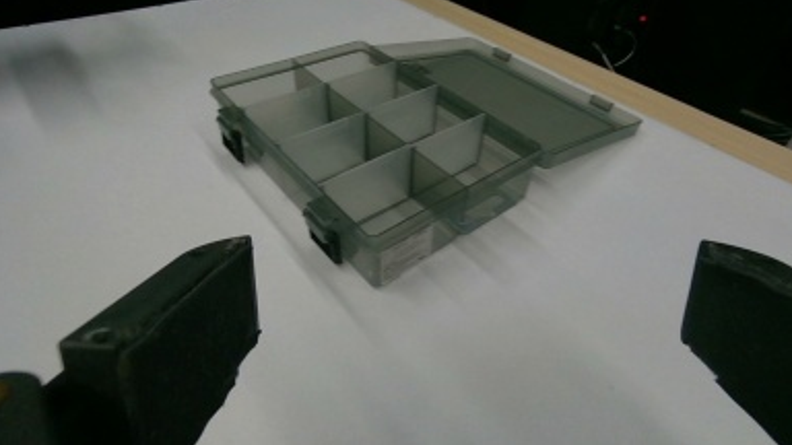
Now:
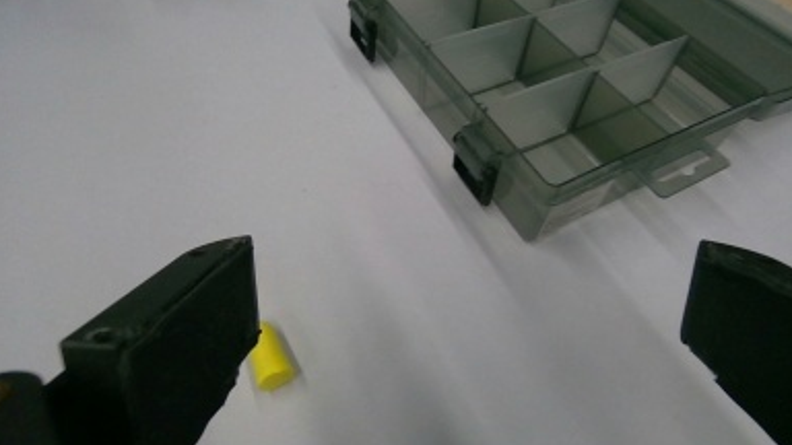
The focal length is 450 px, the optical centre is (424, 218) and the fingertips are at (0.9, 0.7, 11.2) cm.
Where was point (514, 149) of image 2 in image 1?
[343, 214]
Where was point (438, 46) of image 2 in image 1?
[288, 143]
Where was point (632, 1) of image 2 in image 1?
[445, 92]
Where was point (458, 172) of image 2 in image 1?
[315, 241]
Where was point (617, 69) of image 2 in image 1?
[431, 143]
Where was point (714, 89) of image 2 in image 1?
[513, 149]
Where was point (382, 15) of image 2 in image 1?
[244, 125]
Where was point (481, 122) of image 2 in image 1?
[320, 197]
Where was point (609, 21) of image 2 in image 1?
[434, 108]
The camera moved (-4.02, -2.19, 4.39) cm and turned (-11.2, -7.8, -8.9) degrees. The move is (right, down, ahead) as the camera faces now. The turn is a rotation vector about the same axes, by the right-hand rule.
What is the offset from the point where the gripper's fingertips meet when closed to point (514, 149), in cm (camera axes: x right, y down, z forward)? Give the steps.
Same point in image 1: (343, 214)
Lens distortion: small
Without the rotation = (343, 214) rotated by (11.2, 7.8, 8.9) degrees = (412, 118)
Parallax in x = 412 − 514 = -102 px
Pixels from centre = 412 − 424 = -12 px
Depth = (focal length × move right − pixels from centre × move ahead) / parallax = (450 × (-4.02) − (-12) × 4.39) / (-102) = (-1809 − (-52.68)) / (-102) = -1756.32 / (-102) = 17.2 cm
Right of the camera = (x − centre x) × depth / focal length = (514 − 424) × 17.2 / 450 = 3.4 cm
Down from the camera = (y − centre y) × depth / focal length = (149 − 218) × 17.2 / 450 = -2.6 cm
Offset = (right, down, depth) − fingertips = (3.4, -2.6, 17.2) − (0.9, 0.7, 11.2) = (2.5, -3.3, 6.0) cm
Would closing now pinch that exact spot? no
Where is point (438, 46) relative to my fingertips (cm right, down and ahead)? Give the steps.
Same point in image 1: (288, 143)
Lens distortion: small
Without the rotation = (288, 143) rotated by (11.2, 7.8, 8.9) degrees = (367, 36)
Parallax in x = 367 − 438 = -71 px
Pixels from centre = 367 − 424 = -57 px
Depth = (focal length × move right − pixels from centre × move ahead) / parallax = (450 × (-4.02) − (-57) × 4.39) / (-71) = (-1809 − (-250.23)) / (-71) = -1558.77 / (-71) = 22.0 cm
Right of the camera = (x − centre x) × depth / focal length = (438 − 424) × 22.0 / 450 = 0.7 cm
Down from the camera = (y − centre y) × depth / focal length = (46 − 218) × 22.0 / 450 = -8.4 cm
Offset = (right, down, depth) − fingertips = (0.7, -8.4, 22.0) − (0.9, 0.7, 11.2) = (-0.2, -9.1, 10.8) cm
Would closing now pinch that exact spot? no
